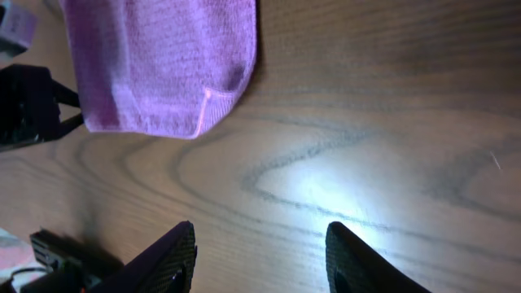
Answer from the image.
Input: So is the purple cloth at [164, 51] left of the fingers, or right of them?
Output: Left.
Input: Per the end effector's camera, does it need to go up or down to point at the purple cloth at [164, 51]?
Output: Up.
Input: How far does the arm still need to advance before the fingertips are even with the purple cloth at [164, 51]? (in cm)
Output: 18.1 centimetres.
